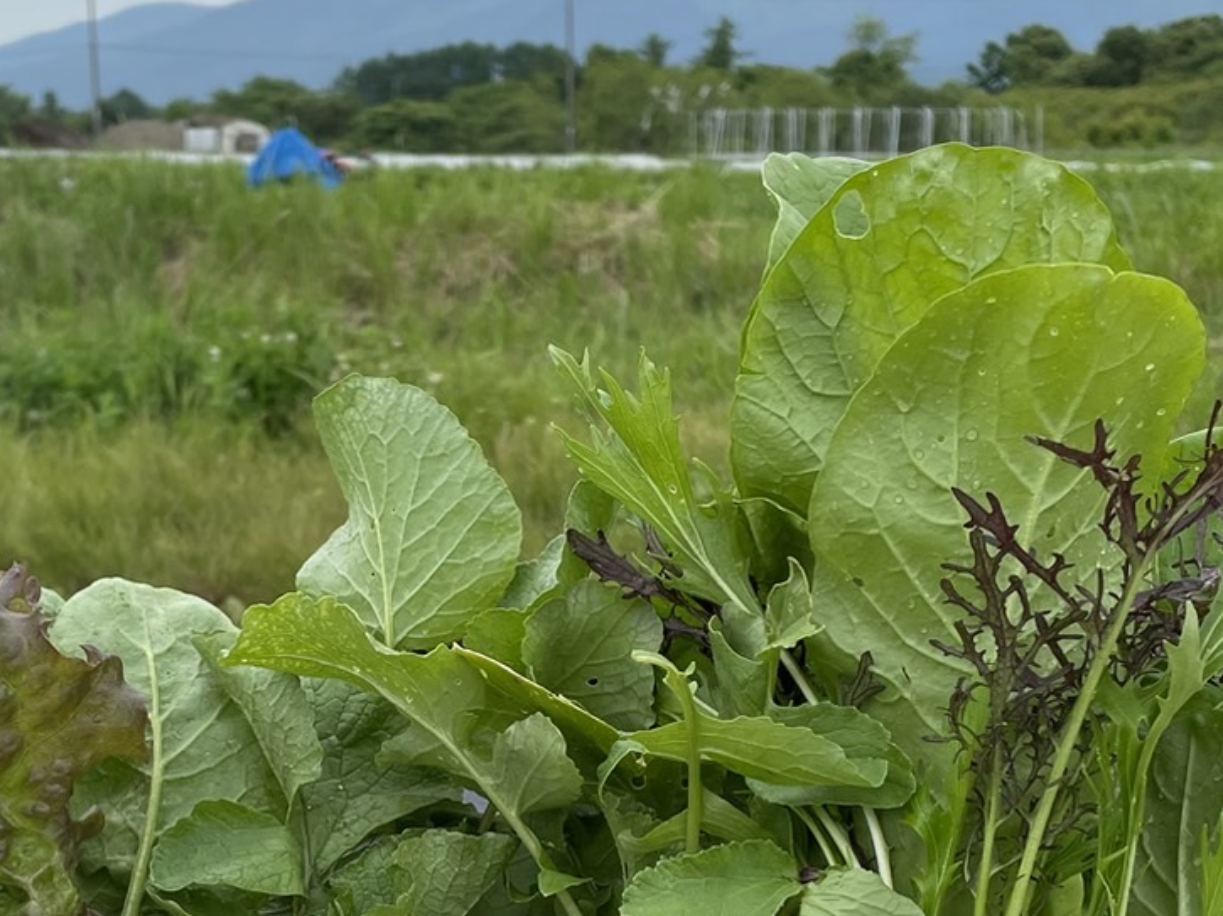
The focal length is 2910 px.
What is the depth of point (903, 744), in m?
0.94
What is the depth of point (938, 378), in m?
0.89
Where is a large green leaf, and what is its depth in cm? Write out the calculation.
Location: (987, 447)
Edges: (827, 630), (1142, 275)
Span in the image = √((1142 - 827)² + (630 - 275)²) = 475 px
Actual span ≈ 14.6 cm
Depth = focal length · actual span / span in the image = 2910 · 14.6 / 475 = 89.4 cm
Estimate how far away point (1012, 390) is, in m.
0.89
